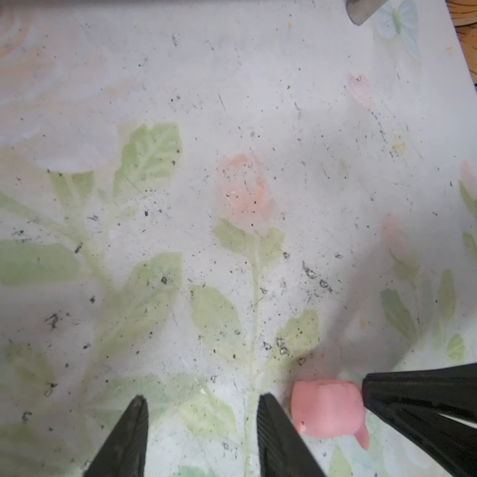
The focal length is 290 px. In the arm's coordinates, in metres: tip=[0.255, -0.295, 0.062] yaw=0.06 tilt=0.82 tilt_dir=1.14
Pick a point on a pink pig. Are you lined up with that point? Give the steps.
Pink pig: pixel (325, 404)
Spot straight below the gripper: (153, 387)
Offset right in the picture: about 0.089 m
Offset up in the picture: about -0.012 m
Picture right, in the arm's axes = (cos(yaw), sin(yaw)) = (cos(0.06), sin(0.06)) = (0.998, 0.060)
Picture up, in the arm's axes = (-sin(yaw), cos(yaw)) = (-0.060, 0.998)
Move = offset right * picture right + offset up * picture up = 0.089 * (0.998, 0.060) + (-0.012) * (-0.060, 0.998) = (0.090, -0.007) m
Target = tip + move = (0.255, -0.295) + (0.090, -0.007) = (0.345, -0.302) m
Distance to move = sqrt(0.090^2 + (-0.007)^2) = 0.090 m
Lined up (within 0.02 m)? 0.090 >= 0.02, so no
